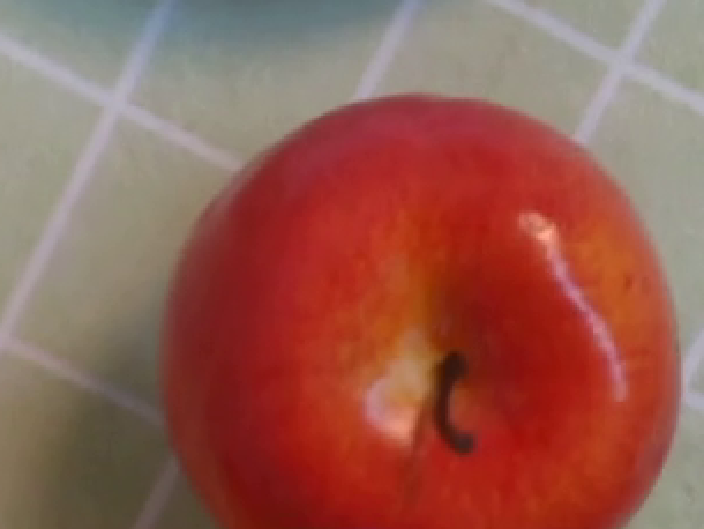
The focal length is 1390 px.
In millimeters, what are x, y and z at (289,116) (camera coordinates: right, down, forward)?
(-12, -27, 259)

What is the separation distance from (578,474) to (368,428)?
3.0 cm

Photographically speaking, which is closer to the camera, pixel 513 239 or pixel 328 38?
pixel 513 239

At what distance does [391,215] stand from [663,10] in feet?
0.311

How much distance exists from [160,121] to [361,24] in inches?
1.60

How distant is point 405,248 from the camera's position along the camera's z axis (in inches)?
7.63

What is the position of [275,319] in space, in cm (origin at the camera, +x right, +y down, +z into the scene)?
(-1.0, 0.8, 19.2)

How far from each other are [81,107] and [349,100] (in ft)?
0.161

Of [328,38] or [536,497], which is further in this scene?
[328,38]

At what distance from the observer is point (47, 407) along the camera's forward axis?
0.258m

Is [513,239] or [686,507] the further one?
[686,507]

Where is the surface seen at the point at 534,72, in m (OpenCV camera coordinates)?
(0.033, -0.035, 0.262)

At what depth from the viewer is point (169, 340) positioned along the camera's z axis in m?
0.210

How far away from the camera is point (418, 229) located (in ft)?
0.637

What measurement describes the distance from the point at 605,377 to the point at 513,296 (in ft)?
0.056

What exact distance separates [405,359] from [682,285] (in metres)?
0.091

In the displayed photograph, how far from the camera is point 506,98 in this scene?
0.860 feet

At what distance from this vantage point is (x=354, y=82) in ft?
0.851

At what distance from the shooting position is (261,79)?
0.845 feet

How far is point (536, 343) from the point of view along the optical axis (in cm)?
19.5

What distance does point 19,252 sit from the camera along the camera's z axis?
0.255 meters
